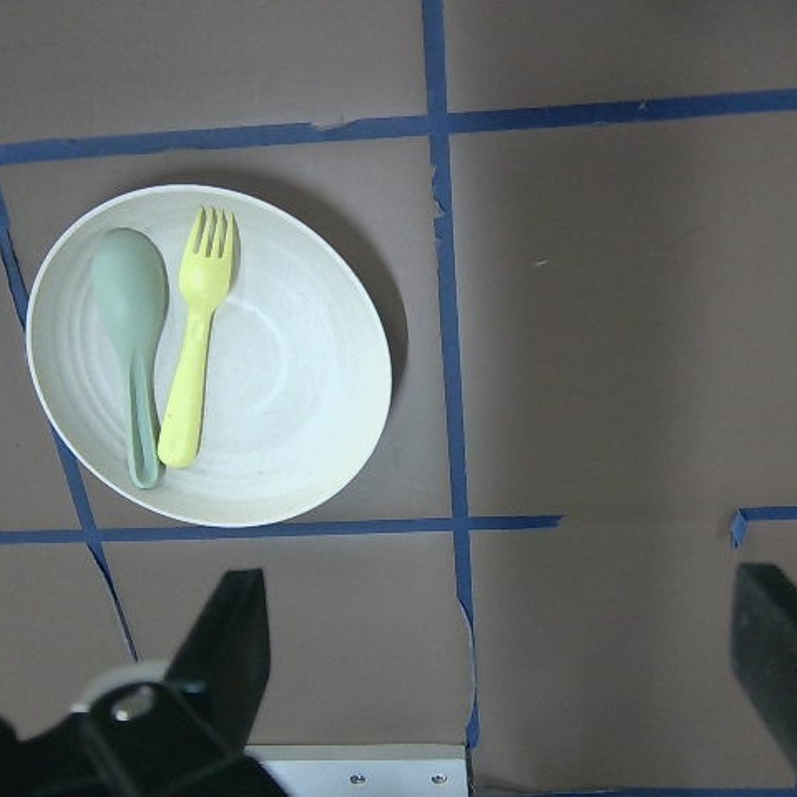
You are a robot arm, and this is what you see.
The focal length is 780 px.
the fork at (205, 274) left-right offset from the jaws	left by 0.14 metres
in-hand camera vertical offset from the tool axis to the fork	up by 0.05 metres
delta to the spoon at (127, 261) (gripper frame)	left by 0.18 metres, up by 0.06 metres, forward by 0.27 metres
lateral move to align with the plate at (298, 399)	left by 0.10 metres
